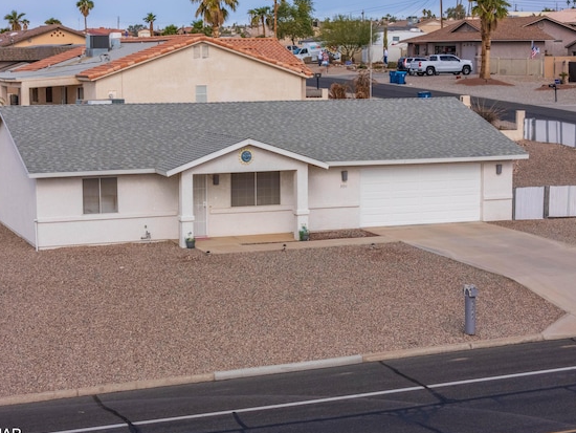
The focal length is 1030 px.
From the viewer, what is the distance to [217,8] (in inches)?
2669

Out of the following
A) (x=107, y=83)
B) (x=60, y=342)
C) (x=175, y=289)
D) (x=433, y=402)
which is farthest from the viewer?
(x=107, y=83)

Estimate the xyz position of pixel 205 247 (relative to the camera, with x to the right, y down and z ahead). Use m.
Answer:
(-2.27, 0.87, 28.56)

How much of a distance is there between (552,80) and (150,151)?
5556 cm

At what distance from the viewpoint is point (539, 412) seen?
50.8 feet

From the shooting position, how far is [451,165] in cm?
3291

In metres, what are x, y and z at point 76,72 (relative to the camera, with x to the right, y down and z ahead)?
(-9.32, -6.34, 45.52)

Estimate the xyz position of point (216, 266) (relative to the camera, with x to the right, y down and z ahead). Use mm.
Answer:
(-1798, 1260, 25928)

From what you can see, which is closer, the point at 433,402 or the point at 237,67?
the point at 433,402

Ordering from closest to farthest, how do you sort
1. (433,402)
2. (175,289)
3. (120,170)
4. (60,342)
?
1. (433,402)
2. (60,342)
3. (175,289)
4. (120,170)

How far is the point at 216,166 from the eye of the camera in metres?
28.9

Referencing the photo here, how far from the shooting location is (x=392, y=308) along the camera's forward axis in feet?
72.5

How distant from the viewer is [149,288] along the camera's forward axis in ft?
77.3

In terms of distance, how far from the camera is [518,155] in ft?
108

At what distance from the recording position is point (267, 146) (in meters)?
29.0

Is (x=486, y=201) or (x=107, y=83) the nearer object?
(x=486, y=201)

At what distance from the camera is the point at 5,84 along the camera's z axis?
46.4m

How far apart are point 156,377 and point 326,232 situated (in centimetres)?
1420

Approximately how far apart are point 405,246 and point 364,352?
9.73 meters

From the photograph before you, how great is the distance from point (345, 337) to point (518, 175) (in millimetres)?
23737

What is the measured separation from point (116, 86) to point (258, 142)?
15958 millimetres

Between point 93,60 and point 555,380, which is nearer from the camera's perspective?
point 555,380

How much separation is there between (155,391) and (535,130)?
1405 inches
